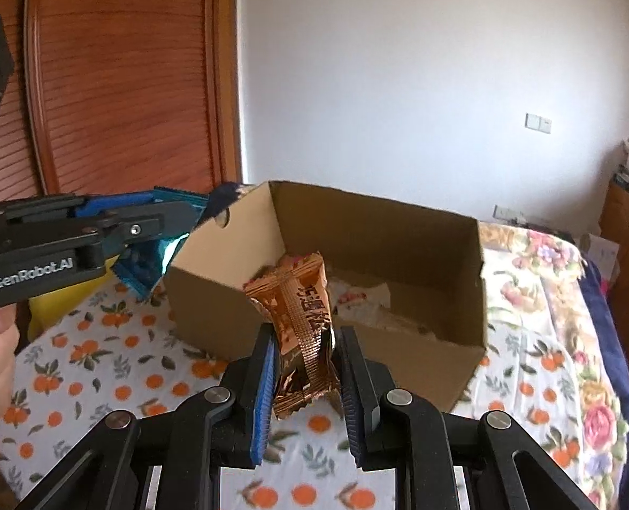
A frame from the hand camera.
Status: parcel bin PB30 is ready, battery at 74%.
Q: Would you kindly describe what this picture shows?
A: A black gripper holds a shiny orange-brown packet in front of an open cardboard box on a patterned cloth, while another gripper at the left holds a teal packet.
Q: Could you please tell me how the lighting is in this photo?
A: Bright indoor lighting
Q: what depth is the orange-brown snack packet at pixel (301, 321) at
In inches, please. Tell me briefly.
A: About 4.5 inches from the camera.
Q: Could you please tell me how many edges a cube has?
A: Twelve edges
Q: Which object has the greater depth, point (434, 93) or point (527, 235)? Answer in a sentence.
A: Point (434, 93) is the farther one.
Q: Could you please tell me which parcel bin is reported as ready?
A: The bin reported as ready is PB30.
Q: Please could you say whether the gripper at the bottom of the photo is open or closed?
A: It is closed around a shiny packet.
